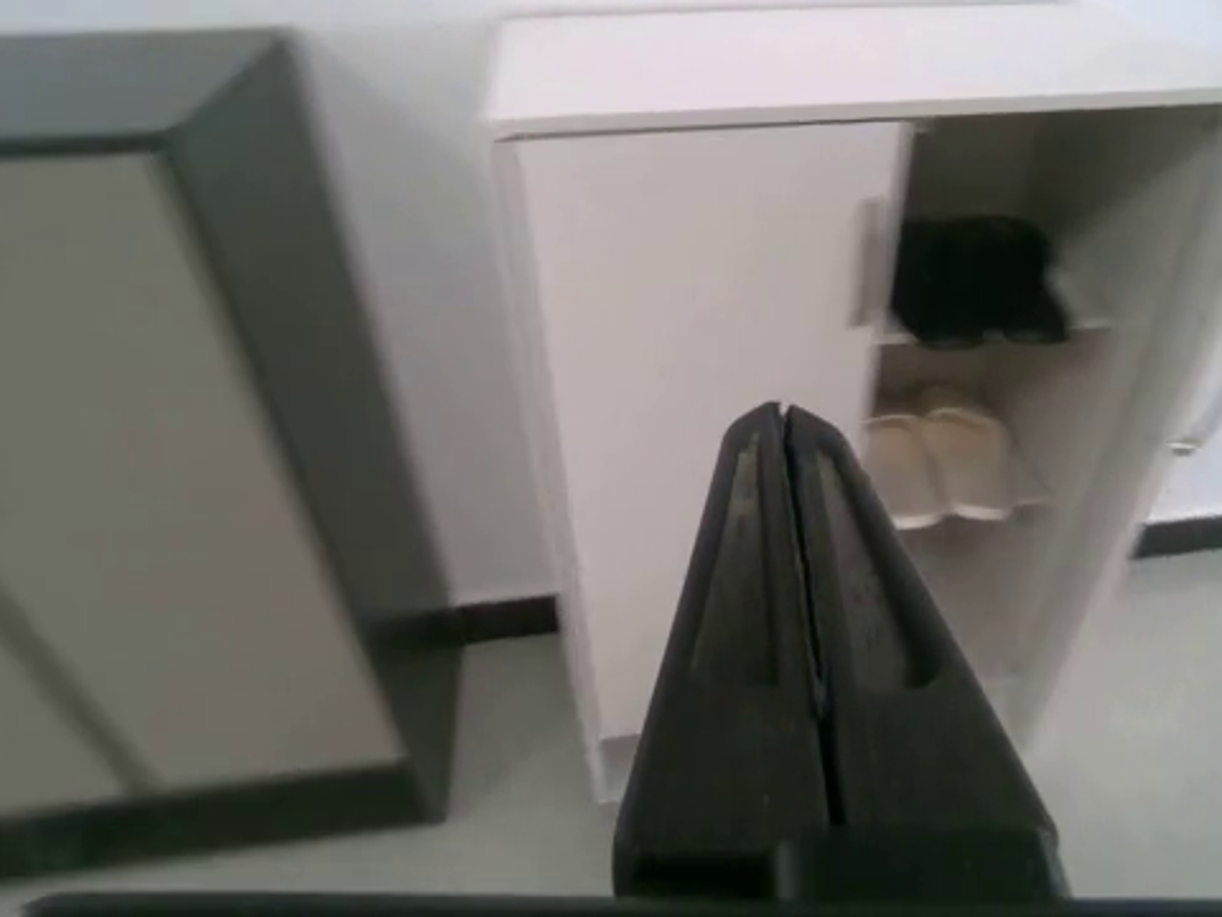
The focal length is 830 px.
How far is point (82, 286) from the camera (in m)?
0.47
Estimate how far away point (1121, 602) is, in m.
1.10
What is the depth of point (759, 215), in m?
0.51
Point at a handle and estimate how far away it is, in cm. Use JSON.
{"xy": [874, 255], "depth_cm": 53.2}
